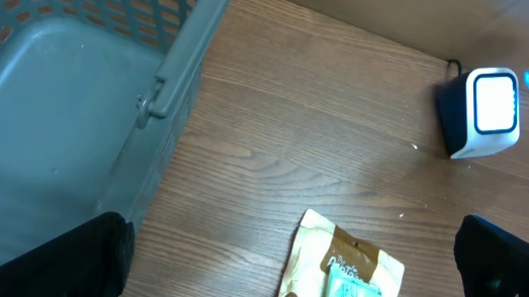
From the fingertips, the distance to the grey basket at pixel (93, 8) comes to 40.4 cm.
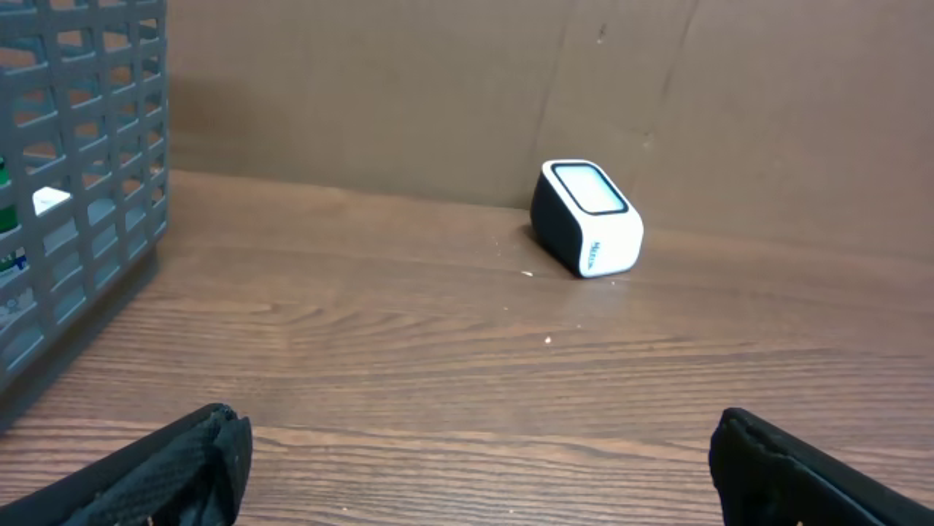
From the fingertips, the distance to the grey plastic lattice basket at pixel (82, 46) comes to 28.6 cm.
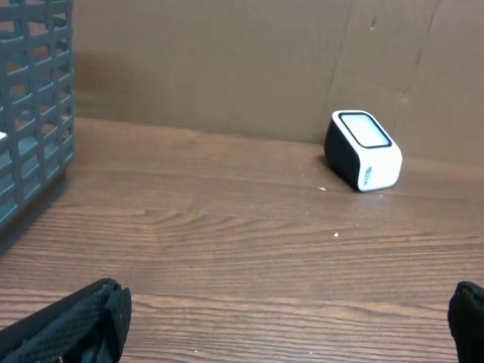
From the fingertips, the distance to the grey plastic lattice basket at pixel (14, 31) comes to 28.6 cm.
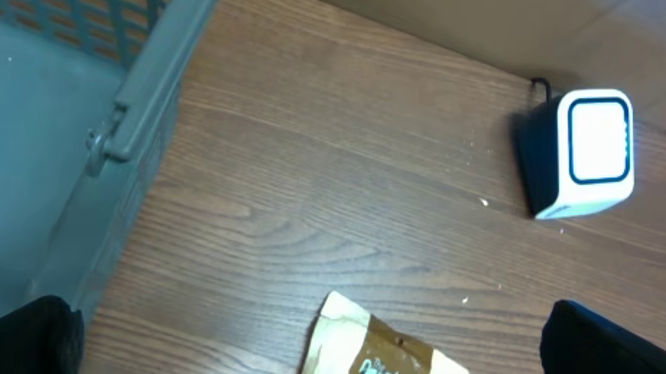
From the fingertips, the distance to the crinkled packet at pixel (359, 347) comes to 35.1 cm.
